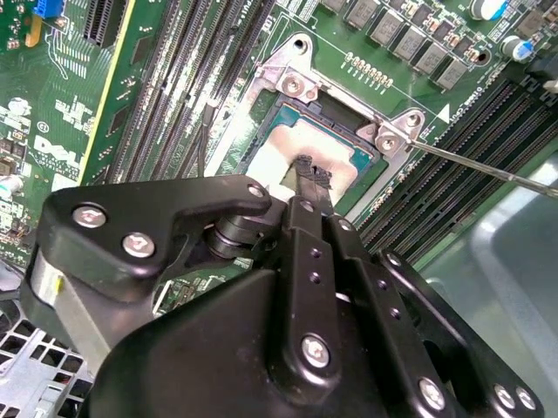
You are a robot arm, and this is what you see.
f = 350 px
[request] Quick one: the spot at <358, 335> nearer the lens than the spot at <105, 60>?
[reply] yes
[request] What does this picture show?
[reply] It shows a black robotic gripper working over the processor socket of a green computer motherboard.
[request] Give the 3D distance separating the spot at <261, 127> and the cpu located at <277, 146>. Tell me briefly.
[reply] Straight line: 0.011 m.
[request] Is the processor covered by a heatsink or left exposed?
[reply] The processor is exposed, with no heatsink on it.
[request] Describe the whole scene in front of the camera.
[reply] A black robotic gripper with jointed fingers and silver screws reaches over a green computer circuit board. Near its fingertips is a processor socket with a metal frame around it, and long dark slots run along both sides. A metal panel full of square holes is at the lower left, and a smooth grey metal surface is at the right.
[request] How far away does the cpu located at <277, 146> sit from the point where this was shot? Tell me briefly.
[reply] About 0.147 m.
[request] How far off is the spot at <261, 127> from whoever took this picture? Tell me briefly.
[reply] The spot at <261, 127> sits about 0.148 m away.
